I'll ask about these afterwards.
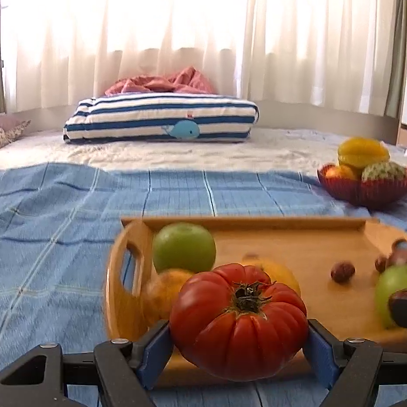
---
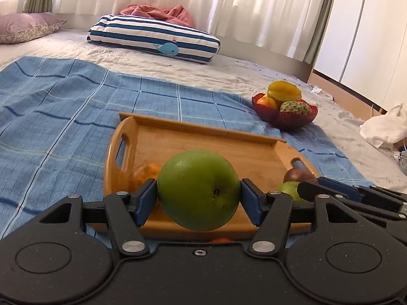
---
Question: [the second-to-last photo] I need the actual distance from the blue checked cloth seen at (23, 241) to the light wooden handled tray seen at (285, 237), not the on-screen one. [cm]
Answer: 34.5 centimetres

